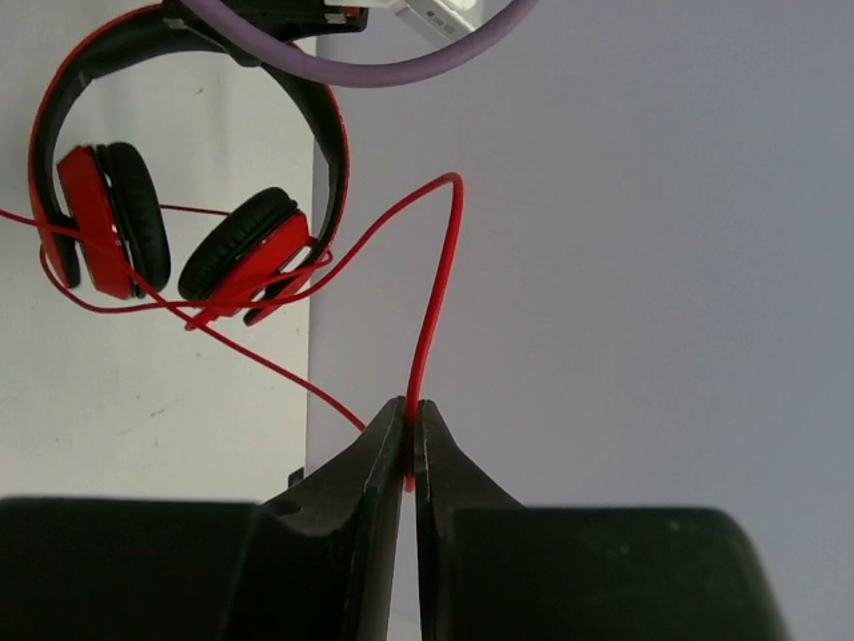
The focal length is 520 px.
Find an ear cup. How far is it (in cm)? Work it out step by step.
Position in the image: (242, 233)
Endpoints: (180, 293), (284, 192)
Size in the image = √((284 − 180)² + (293 − 192)²) = 145 px
Physical size ≈ 8.1 cm
Depth = focal length × physical size / size in the image = 520 × 8.1 / 145 = 29.0 cm
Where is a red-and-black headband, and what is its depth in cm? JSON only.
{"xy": [138, 36], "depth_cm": 28.3}
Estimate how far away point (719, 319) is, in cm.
48.8
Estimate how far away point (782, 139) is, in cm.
43.8
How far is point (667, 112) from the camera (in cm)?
47.2
